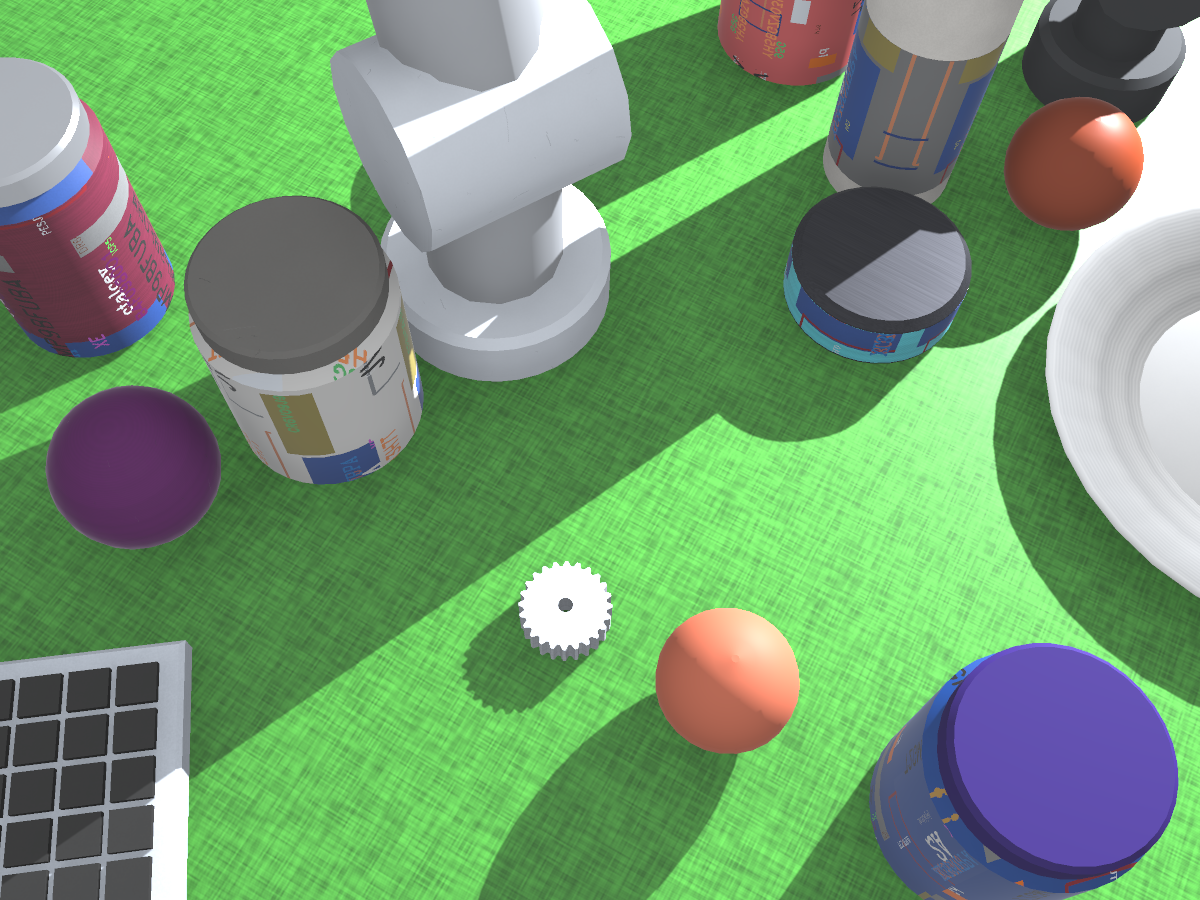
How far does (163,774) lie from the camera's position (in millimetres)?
465

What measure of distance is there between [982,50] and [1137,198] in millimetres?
160

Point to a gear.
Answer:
(571, 624)

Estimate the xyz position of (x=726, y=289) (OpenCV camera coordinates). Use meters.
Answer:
(0.063, -0.080, 0.591)

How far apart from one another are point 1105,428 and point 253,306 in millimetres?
377

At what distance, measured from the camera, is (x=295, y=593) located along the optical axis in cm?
51.4

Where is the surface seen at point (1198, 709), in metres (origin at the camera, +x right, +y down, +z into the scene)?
(0.250, 0.109, 0.498)

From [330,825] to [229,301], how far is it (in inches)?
8.21

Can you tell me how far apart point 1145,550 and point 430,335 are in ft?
1.068

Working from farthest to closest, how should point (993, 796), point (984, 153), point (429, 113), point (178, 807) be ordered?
point (984, 153) → point (178, 807) → point (429, 113) → point (993, 796)

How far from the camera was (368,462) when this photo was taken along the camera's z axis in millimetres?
526

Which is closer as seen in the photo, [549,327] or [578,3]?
[578,3]

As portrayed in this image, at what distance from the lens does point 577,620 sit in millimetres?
495

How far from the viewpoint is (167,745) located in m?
0.470

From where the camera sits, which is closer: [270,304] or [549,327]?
[270,304]

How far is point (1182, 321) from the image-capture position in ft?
1.910

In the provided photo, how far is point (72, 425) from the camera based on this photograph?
0.476 m

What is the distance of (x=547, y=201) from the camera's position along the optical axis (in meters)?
0.500

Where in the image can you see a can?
(876, 274)
